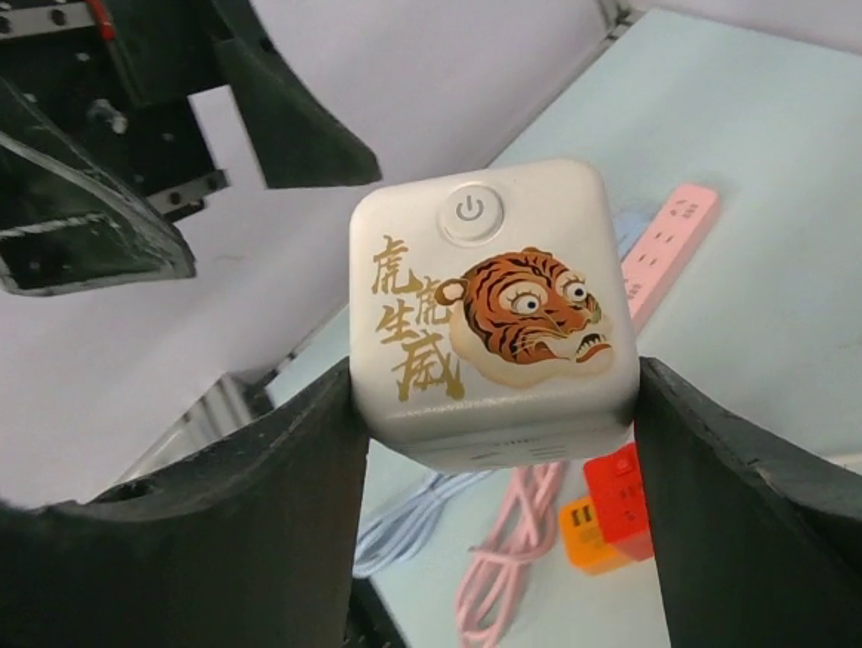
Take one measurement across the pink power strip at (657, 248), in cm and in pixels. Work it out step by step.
True span ≈ 4.7 cm
Edge pixels: (642, 238), (683, 267)
Span in the image = sqrt((683 - 642)^2 + (267 - 238)^2) = 50 px
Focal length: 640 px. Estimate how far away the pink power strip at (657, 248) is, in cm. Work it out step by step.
Depth = focal length * true span / span in the image = 640 * 4.7 / 50 = 60.2 cm
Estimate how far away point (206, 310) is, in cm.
77.0
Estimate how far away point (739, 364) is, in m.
0.530
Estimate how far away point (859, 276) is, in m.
0.524
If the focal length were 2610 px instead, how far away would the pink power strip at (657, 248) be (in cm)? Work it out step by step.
Depth = focal length * true span / span in the image = 2610 * 4.7 / 50 = 245.3 cm
